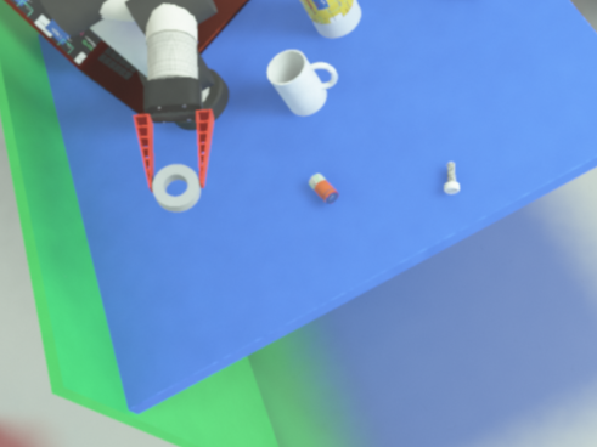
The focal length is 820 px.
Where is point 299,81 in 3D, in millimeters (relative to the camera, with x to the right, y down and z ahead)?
(2, -236, 1374)

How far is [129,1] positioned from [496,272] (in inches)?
42.74

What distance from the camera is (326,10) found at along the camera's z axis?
1.439m

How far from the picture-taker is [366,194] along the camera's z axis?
1326 millimetres

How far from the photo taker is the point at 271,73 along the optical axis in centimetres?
140.9

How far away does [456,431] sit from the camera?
176.0 cm

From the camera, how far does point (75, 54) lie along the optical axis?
1.709m

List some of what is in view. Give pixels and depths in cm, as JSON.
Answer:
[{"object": "battery", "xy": [324, 188], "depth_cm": 133.1}, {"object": "mug", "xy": [304, 86], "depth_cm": 138.8}]

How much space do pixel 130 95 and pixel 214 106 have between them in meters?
0.221

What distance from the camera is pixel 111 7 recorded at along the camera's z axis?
46.24 inches

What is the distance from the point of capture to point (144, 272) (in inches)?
56.46

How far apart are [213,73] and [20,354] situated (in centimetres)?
120.1

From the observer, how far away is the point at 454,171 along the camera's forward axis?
1266 millimetres

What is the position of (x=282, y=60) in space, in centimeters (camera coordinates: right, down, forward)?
(-2.7, -28.1, 141.7)

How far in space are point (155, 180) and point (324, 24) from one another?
0.539 meters
